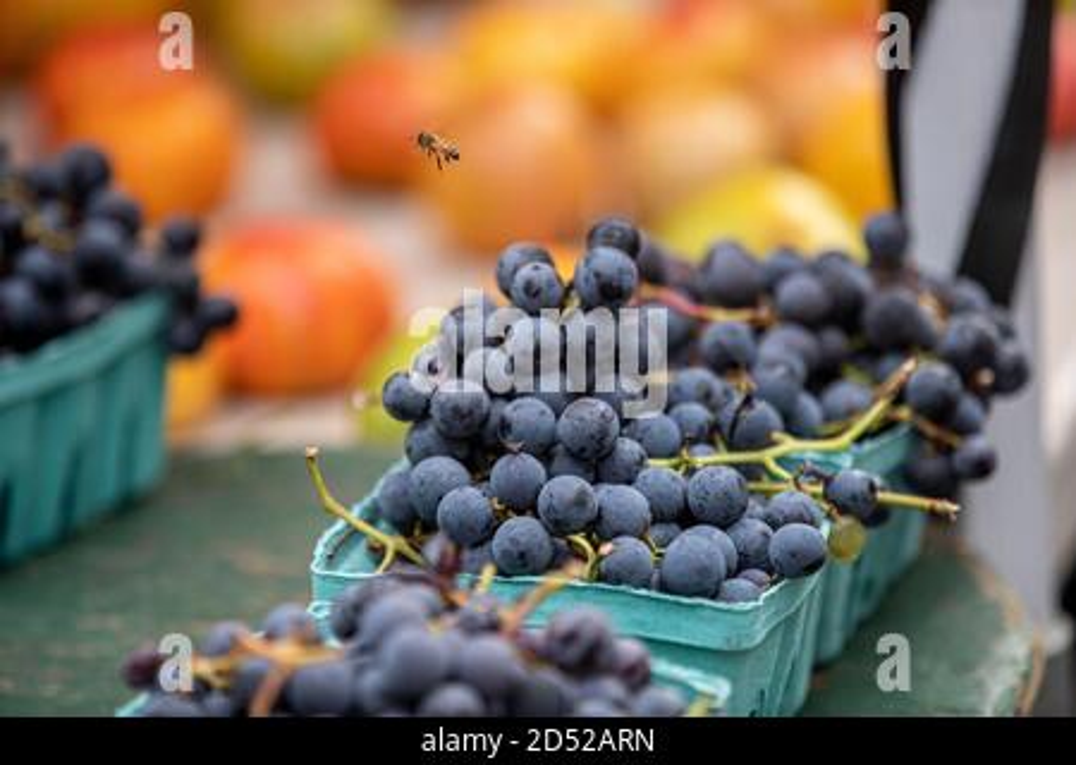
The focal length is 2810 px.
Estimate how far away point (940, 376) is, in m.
0.895
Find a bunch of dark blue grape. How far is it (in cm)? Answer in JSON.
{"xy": [412, 663], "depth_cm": 64.2}
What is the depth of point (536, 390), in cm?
76.4
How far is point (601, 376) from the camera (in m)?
0.778
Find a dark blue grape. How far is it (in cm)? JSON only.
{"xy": [412, 663], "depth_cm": 64.2}
